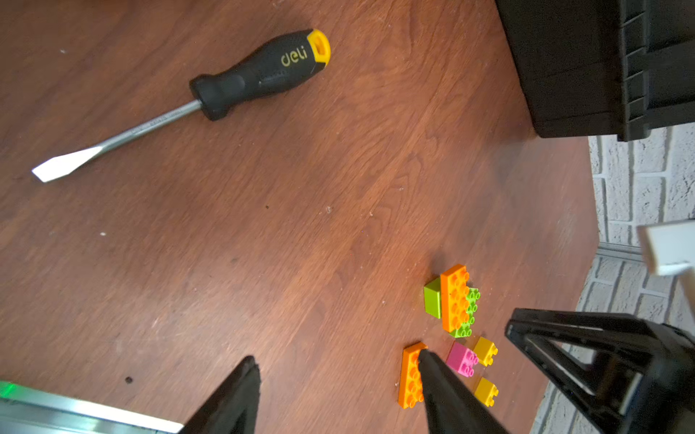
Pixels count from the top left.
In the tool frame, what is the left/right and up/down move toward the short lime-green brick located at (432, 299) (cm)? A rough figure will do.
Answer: Right: 10 cm / down: 11 cm
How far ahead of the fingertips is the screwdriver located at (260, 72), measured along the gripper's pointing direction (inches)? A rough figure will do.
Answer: ~4 in
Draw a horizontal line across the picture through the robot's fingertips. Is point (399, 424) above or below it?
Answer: Below
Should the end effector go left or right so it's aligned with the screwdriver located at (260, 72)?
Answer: Left
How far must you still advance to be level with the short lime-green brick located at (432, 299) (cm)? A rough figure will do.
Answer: ~14 cm
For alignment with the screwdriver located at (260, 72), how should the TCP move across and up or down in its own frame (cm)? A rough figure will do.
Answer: Left: 5 cm / up: 10 cm
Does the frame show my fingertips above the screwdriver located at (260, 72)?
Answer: No
